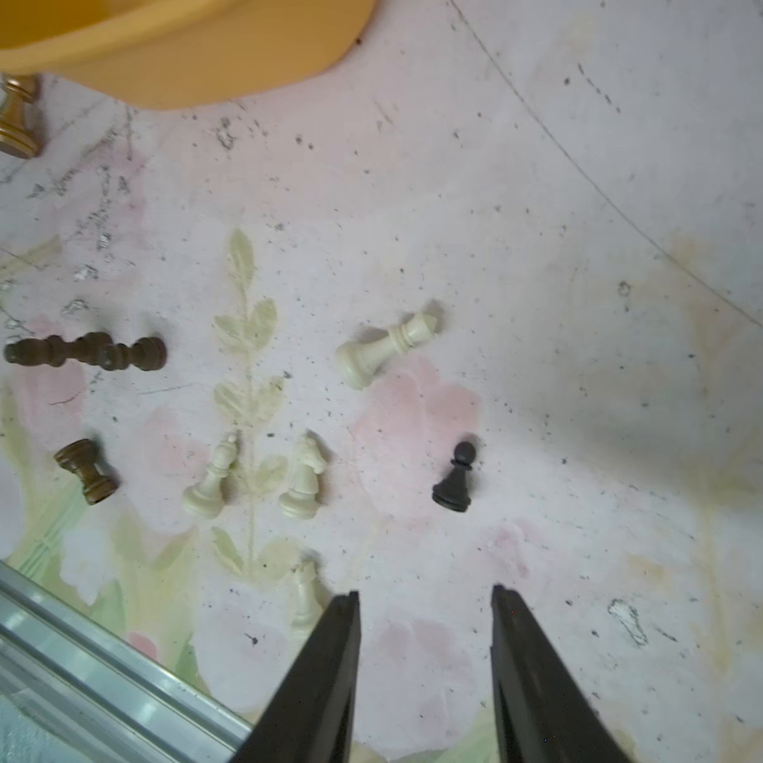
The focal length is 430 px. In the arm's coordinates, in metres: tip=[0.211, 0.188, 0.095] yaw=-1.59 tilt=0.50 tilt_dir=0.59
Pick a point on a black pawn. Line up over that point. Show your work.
Black pawn: pixel (454, 479)
Going straight down, the gripper lands at: (482, 495)
Error right in the picture ≈ -0.009 m
Error up in the picture ≈ 0.007 m
Picture right, in the arm's axes = (cos(yaw), sin(yaw)) = (cos(-1.59), sin(-1.59)) = (-0.019, -1.000)
Picture up, in the arm's axes = (-sin(yaw), cos(yaw)) = (1.000, -0.019)
Move = error right * picture right + error up * picture up = -0.009 * (-0.019, -1.000) + 0.007 * (1.000, -0.019) = (0.007, 0.009) m
New position = tip + move = (0.211, 0.188) + (0.007, 0.009) = (0.218, 0.197) m
Length of the move = sqrt(0.007^2 + 0.009^2) = 0.011 m
Already lined up (within 0.02 m)? 0.011 < 0.02, so yes
